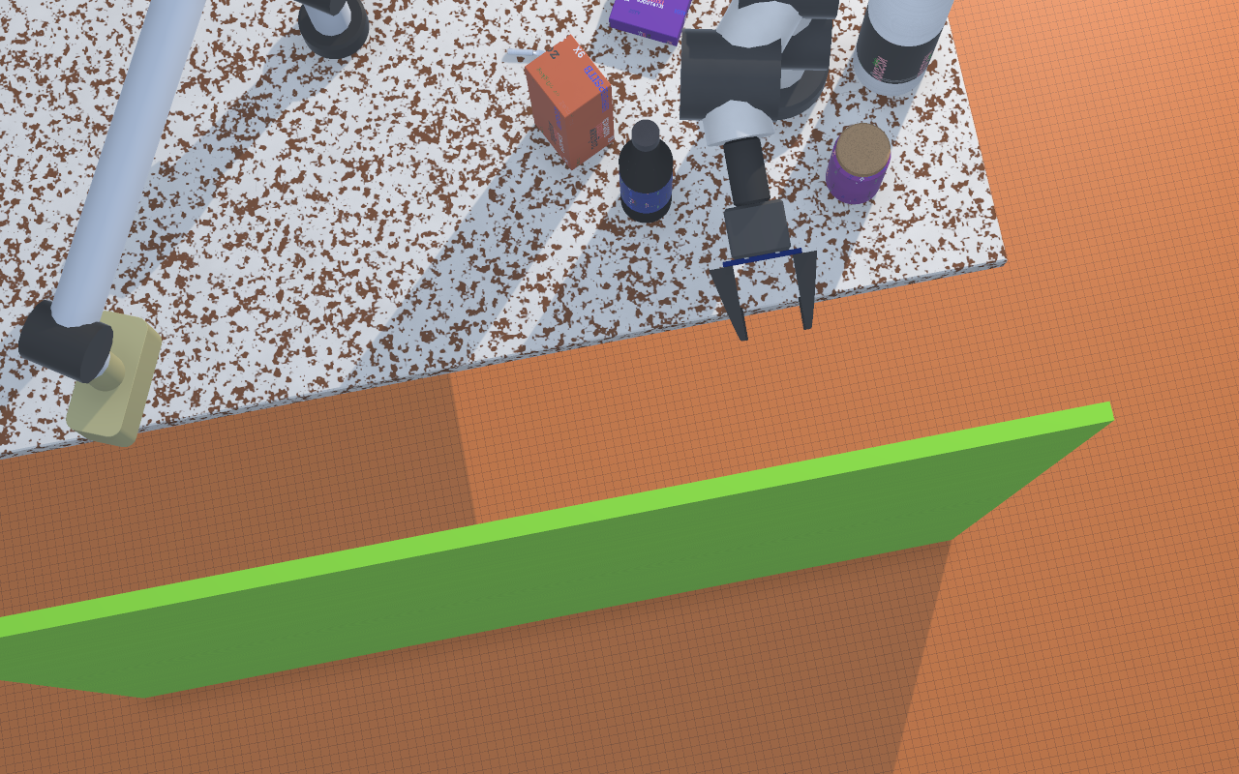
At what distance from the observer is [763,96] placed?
76.79 inches

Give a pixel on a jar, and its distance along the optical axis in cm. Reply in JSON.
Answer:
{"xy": [858, 163], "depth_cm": 204.9}

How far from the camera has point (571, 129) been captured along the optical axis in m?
2.039

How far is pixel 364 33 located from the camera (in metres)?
2.187

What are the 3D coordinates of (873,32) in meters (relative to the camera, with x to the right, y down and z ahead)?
(0.282, -0.394, 2.045)

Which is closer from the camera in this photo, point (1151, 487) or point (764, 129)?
point (764, 129)

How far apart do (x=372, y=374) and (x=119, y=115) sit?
19.53 inches

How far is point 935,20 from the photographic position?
6.476 feet

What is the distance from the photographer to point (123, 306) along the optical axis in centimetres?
214.8

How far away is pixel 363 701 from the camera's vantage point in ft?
9.337

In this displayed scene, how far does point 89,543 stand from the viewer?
2902 mm

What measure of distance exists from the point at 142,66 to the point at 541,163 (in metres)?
0.575

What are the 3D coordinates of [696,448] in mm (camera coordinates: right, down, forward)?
(122, 97, 2916)

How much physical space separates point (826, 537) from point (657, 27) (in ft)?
2.387

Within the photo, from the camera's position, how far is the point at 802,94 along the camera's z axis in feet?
7.050

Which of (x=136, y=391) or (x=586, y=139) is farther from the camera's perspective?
(x=586, y=139)

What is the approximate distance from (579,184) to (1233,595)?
1337 mm

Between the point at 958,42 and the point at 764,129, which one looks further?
the point at 958,42
